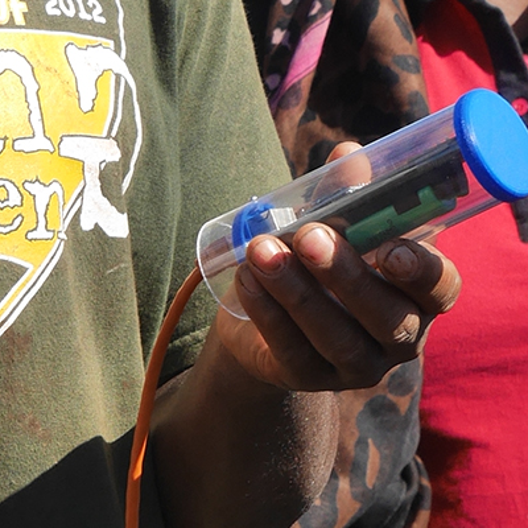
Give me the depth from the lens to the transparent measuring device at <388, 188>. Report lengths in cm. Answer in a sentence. The transparent measuring device at <388, 188> lies at roughly 89.9 cm from the camera.
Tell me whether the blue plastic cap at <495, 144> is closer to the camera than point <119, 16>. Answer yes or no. Yes
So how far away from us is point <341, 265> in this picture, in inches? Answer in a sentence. Point <341, 265> lies at roughly 34.6 in from the camera.
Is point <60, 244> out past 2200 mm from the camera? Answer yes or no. No
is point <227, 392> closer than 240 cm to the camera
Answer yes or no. Yes
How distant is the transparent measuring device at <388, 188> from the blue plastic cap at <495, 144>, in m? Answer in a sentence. The distance from the blue plastic cap at <495, 144> to the transparent measuring device at <388, 188> is 0.053 m.
